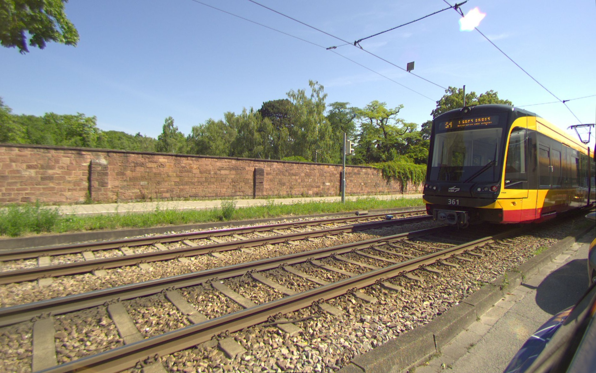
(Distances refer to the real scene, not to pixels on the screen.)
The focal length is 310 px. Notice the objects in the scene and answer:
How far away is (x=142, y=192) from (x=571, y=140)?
16.9 metres

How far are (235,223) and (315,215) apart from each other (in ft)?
10.7

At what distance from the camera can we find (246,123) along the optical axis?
4910 centimetres

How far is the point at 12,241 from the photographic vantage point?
19.5ft

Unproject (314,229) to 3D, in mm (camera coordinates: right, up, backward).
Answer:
(613, -1340, -9194)

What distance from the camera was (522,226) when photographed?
31.1ft

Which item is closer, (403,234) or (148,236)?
(148,236)

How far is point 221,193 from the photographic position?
50.0ft

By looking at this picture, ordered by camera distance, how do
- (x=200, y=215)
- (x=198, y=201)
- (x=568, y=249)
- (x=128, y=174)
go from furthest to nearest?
(x=198, y=201) > (x=128, y=174) > (x=200, y=215) > (x=568, y=249)

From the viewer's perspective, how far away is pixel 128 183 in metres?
12.6

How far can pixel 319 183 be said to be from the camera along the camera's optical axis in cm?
1963

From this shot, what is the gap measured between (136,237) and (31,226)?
2.08 meters

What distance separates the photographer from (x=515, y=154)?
7622 millimetres

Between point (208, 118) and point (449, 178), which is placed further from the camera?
point (208, 118)

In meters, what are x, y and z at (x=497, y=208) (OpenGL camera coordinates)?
(5.19, -0.63, -7.86)

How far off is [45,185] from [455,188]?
13.1 m

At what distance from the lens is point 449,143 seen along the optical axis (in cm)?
1033

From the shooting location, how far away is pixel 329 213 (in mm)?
11634

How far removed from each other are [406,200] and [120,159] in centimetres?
1086

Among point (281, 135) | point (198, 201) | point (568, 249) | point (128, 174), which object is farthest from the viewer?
point (281, 135)

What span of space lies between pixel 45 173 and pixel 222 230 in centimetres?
767

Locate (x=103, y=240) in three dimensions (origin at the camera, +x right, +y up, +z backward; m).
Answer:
(-3.84, -1.11, -6.21)

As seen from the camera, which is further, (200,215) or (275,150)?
(275,150)
